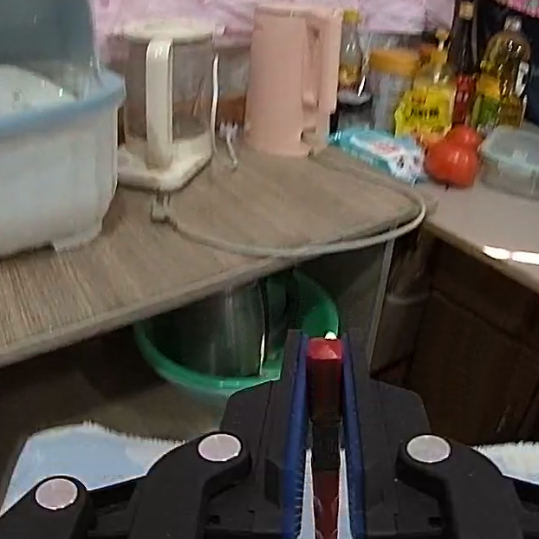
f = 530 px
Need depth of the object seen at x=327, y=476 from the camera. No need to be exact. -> 11 centimetres
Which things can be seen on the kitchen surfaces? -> Pink jug, clear-sided appliance, bottles, tomatoes, plastic containers
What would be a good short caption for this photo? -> Robot gripper facing a cluttered kitchen counter
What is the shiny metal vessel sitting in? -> A green basin
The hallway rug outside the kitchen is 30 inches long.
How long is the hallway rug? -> The hallway rug is 30 inches long.
